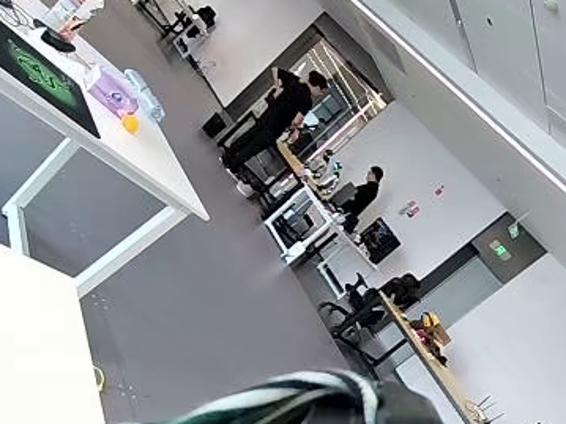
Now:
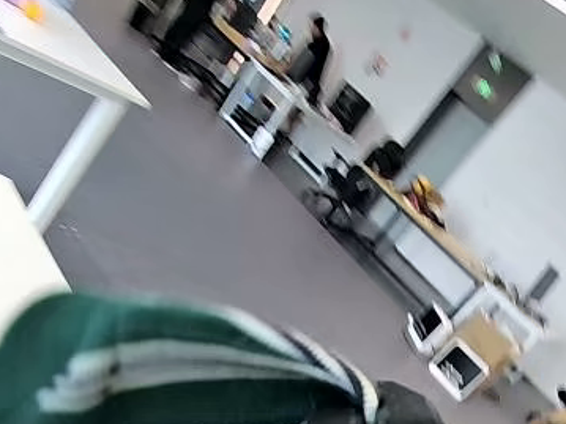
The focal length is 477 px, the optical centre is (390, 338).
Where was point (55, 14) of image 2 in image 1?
[149, 128]
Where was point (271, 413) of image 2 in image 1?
on the gripper
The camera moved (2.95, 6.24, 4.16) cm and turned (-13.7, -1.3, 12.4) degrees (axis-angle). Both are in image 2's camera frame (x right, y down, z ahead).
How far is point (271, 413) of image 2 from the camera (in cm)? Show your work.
Match in image 1: it moves with the camera, so can't triangulate
Depth by eye ≈ 8.8 cm
